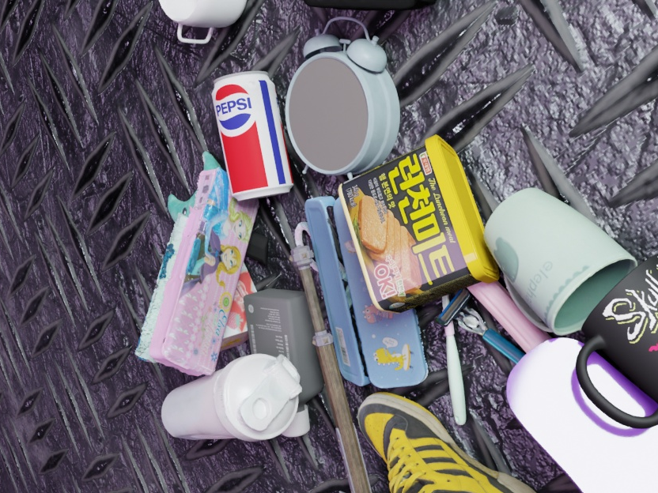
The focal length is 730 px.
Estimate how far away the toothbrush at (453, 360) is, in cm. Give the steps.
Opposite edges: (445, 295), (461, 425)
Actual size across the line of sight ≈ 12.9 cm
Apparent size = √((461 - 445)² + (425 - 295)²) = 131 px
Distance from the camera = focal length × actual size / apparent size = 730 × 12.9 / 131 = 71.9 cm
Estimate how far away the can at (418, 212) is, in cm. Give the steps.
Opposite edges: (394, 158), (440, 295)
Actual size across the line of sight ≈ 12.9 cm
Apparent size = √((440 - 394)² + (295 - 158)²) = 145 px
Distance from the camera = focal length × actual size / apparent size = 730 × 12.9 / 145 = 64.9 cm
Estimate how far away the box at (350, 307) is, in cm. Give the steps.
Opposite edges: (339, 201), (380, 388)
Actual size across the line of sight ≈ 19.9 cm
Apparent size = √((380 - 339)² + (388 - 201)²) = 191 px
Distance from the camera = focal length × actual size / apparent size = 730 × 19.9 / 191 = 76.1 cm
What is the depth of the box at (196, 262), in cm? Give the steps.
Opposite edges: (226, 172), (173, 368)
Actual size across the line of sight ≈ 23.1 cm
Apparent size = √((226 - 173)² + (368 - 172)²) = 203 px
Distance from the camera = focal length × actual size / apparent size = 730 × 23.1 / 203 = 83.1 cm
